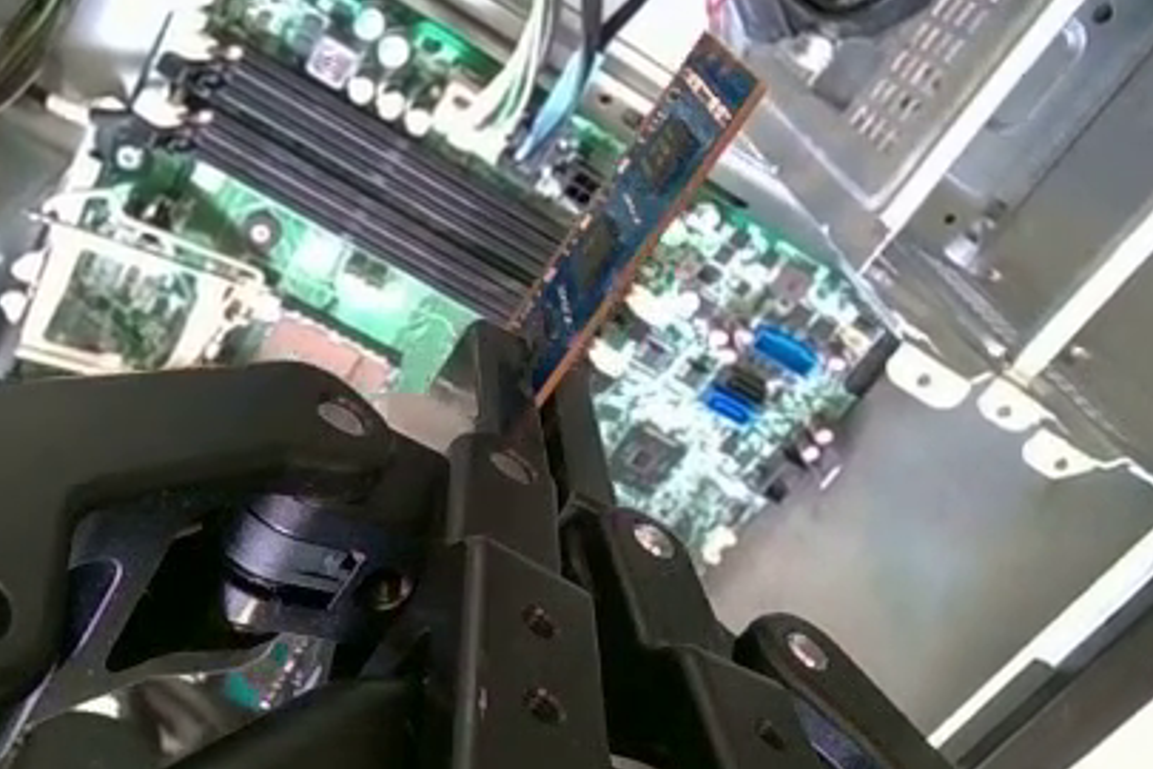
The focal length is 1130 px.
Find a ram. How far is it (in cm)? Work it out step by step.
Pixel: (636, 209)
Opposite edges: (533, 356), (735, 60)
Span in the image = √((735 - 533)² + (356 - 60)²) = 358 px
True span ≈ 4.5 cm
Distance = focal length · true span / span in the image = 1130 · 4.5 / 358 = 14.2 cm
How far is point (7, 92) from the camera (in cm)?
31.6
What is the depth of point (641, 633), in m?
0.106
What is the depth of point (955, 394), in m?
0.213
